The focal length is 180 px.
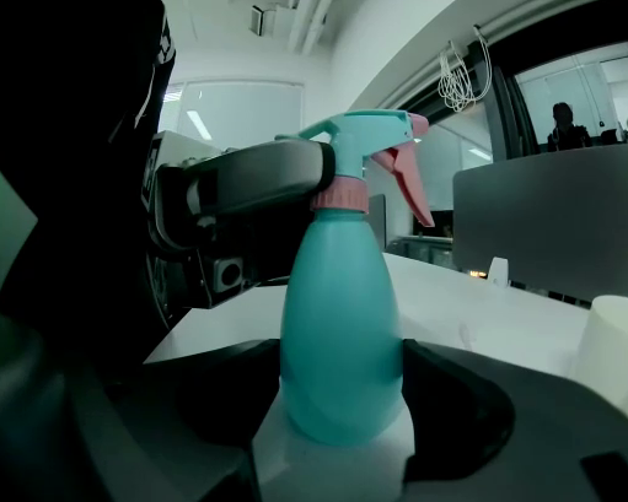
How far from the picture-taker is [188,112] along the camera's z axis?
1298 millimetres

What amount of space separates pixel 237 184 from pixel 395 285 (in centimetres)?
35.3

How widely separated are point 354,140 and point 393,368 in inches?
4.37

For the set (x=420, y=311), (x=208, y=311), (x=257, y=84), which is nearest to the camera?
(x=420, y=311)

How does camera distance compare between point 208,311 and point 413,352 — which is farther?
point 208,311

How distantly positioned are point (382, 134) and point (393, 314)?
0.090m

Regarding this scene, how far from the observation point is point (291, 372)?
7.8cm

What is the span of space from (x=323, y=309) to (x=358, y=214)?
0.044m

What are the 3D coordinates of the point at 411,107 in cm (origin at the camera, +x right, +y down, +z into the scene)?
(64.2, -101.1, 98.5)

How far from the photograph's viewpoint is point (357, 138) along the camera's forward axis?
0.081m

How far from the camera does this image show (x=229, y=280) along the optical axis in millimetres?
145

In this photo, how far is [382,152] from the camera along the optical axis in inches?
3.43

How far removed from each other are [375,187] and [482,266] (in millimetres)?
1515

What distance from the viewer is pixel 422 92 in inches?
30.08

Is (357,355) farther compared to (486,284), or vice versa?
(486,284)

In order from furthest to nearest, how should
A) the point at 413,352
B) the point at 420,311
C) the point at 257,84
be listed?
1. the point at 257,84
2. the point at 420,311
3. the point at 413,352

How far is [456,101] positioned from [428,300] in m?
0.857

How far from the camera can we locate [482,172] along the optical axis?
0.277 metres

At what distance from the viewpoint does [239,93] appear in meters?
1.364

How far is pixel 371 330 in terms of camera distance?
0.070 m

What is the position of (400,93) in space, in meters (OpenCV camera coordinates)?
(0.483, -0.951, 0.835)

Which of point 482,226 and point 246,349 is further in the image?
point 482,226

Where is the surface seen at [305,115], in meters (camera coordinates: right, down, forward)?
(-0.113, -1.265, 1.528)
